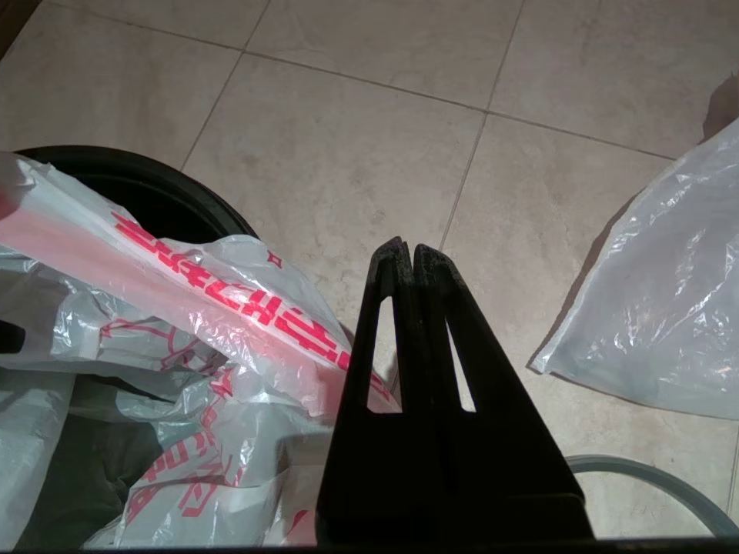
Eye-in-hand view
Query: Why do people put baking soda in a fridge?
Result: People put baking soda in a fridge to help absorb bad smells.
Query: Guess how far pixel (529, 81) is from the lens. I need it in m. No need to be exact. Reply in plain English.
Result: Maybe 0.56 metres.
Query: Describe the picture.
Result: A black gripper is held above a beige tiled floor, with a dark bin holding white plastic bags with red print on the left and another whitish plastic bag on the right.
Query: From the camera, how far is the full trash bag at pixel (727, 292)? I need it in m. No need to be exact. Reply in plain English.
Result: Roughly 0.38 metres from the viewpoint.
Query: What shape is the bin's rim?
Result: The visible part of the bin's rim is curved, as if it were round.
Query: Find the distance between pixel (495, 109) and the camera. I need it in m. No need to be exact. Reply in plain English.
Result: Around 0.55 metres.
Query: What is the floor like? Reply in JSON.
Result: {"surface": "tiled floor", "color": "beige"}
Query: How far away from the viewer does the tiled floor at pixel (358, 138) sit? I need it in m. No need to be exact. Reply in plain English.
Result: About 0.56 metres.
